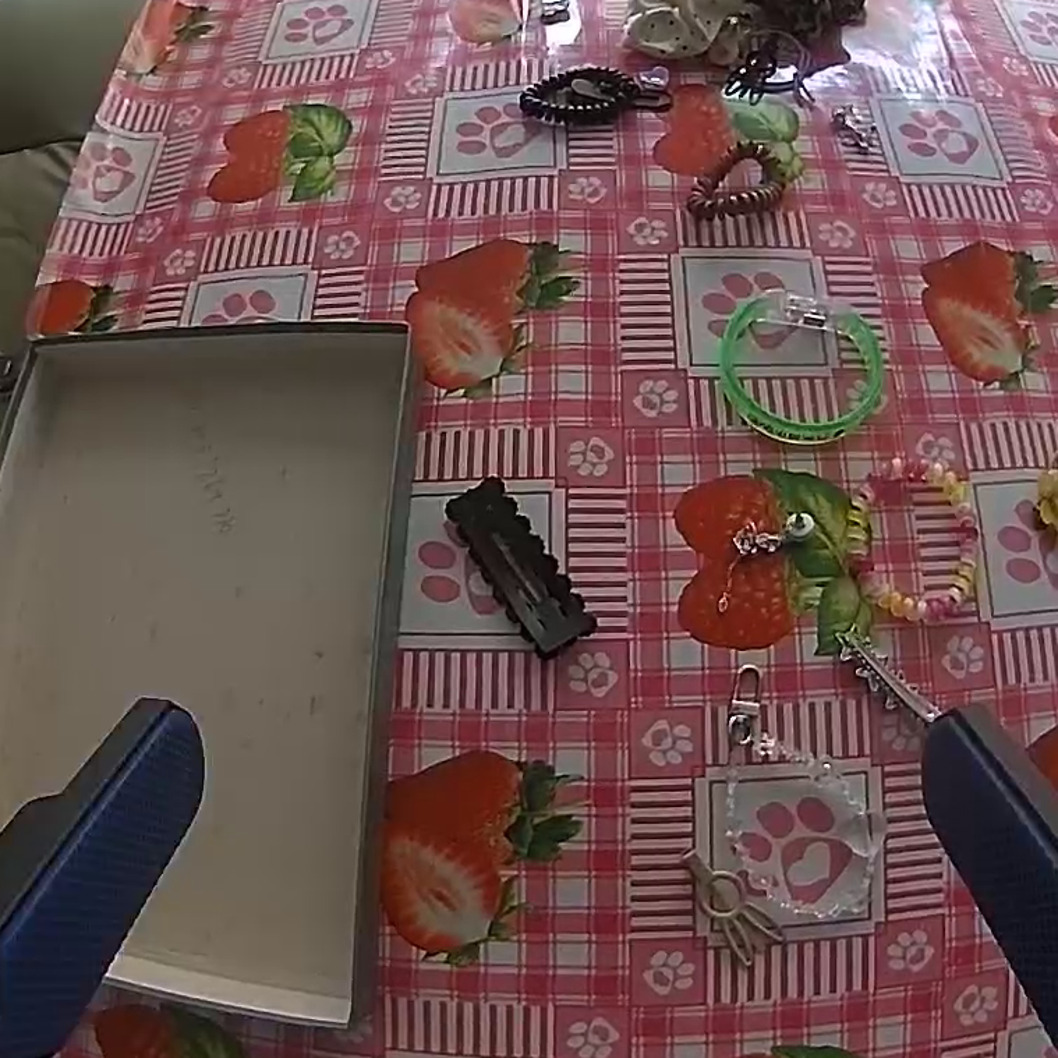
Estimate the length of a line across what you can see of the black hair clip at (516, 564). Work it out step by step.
Physical span ~ 7.9 cm
Edges: (467, 491), (570, 643)
Apparent span = sqrt((570 - 467)**2 + (643 - 491)**2) = 184 px
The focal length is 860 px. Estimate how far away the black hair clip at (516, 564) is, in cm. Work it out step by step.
Depth = focal length * physical span / apparent span = 860 * 7.9 / 184 = 36.9 cm
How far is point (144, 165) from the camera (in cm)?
47.5
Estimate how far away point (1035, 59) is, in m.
0.469
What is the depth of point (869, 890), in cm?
29.7
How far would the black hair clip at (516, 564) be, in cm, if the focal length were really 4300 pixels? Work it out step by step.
Depth = focal length * physical span / apparent span = 4300 * 7.9 / 184 = 184.6 cm
